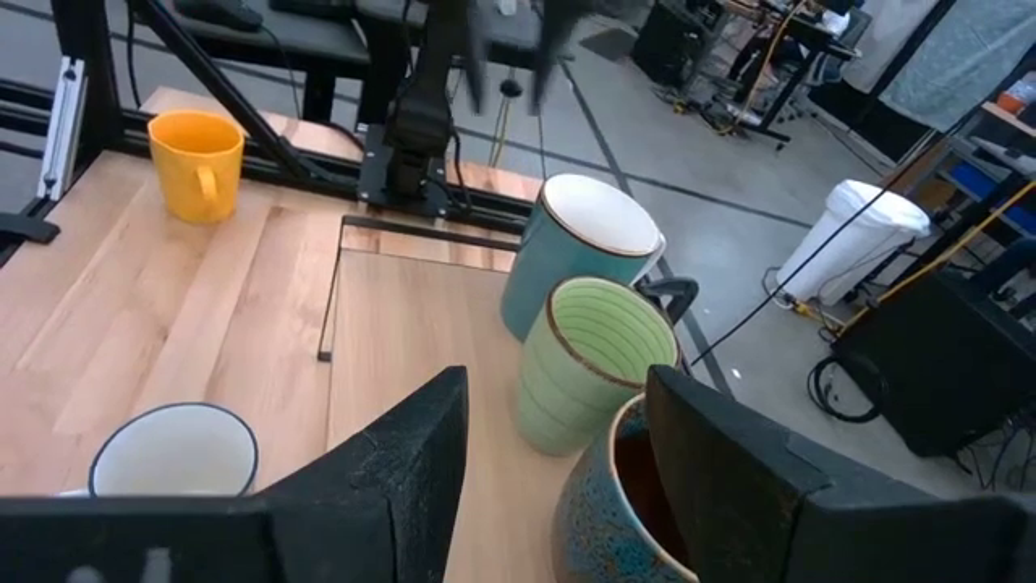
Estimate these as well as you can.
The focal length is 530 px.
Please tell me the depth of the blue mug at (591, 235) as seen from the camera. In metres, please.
0.353
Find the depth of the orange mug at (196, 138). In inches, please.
22.9
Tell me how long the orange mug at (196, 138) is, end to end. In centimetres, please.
12.1
